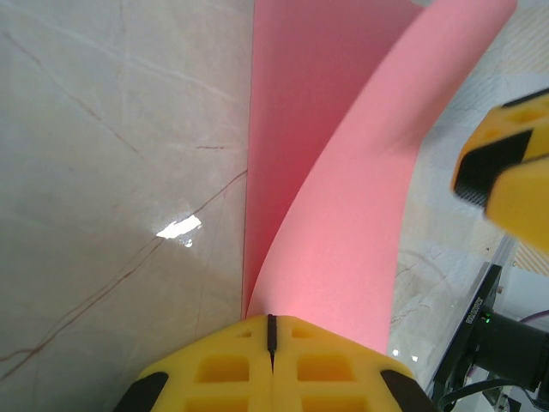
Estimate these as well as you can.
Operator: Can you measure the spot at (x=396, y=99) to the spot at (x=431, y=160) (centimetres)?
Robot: 5.8 centimetres
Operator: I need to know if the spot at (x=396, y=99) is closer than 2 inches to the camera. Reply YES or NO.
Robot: NO
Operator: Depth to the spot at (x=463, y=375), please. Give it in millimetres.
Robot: About 361 millimetres from the camera.
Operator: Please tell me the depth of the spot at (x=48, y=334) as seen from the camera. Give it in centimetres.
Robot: The camera is 5.3 centimetres from the spot at (x=48, y=334).
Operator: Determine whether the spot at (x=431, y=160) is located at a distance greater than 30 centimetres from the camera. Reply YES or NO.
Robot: NO
